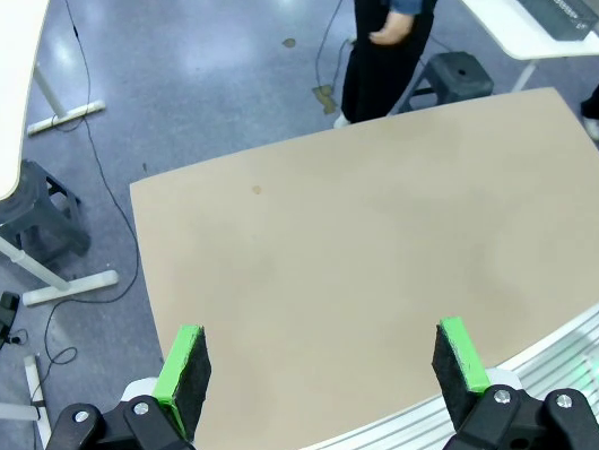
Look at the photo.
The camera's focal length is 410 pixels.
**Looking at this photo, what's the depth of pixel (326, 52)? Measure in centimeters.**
224.2 cm

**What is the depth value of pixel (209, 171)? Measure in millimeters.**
849 mm

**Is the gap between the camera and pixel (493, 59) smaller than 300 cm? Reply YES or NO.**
YES

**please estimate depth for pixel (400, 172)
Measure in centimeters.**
86.5 cm

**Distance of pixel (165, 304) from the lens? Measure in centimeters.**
72.5 cm

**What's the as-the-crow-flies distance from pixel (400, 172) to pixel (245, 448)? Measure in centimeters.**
63.2 cm

